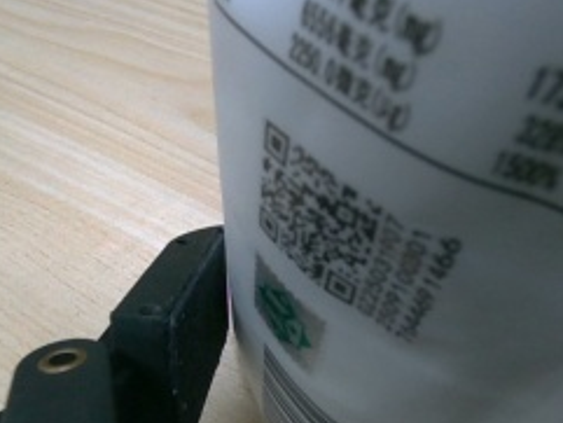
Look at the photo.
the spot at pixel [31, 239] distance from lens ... 14.4 centimeters
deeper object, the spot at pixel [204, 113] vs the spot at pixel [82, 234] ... the spot at pixel [204, 113]
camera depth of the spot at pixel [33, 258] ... 14.0 centimeters
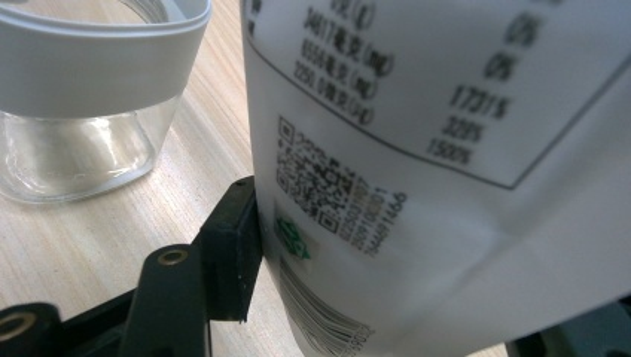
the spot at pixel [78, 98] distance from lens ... 9.9 centimeters
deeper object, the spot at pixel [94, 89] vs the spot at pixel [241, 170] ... the spot at pixel [241, 170]
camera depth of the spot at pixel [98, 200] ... 15.9 centimeters
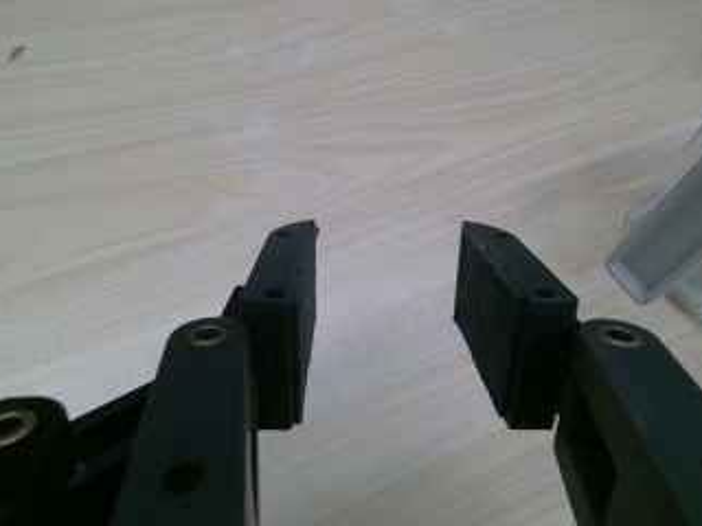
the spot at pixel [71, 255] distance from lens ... 18.7 centimeters
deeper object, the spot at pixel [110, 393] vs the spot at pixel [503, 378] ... the spot at pixel [110, 393]
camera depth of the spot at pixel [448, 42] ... 30.6 centimeters
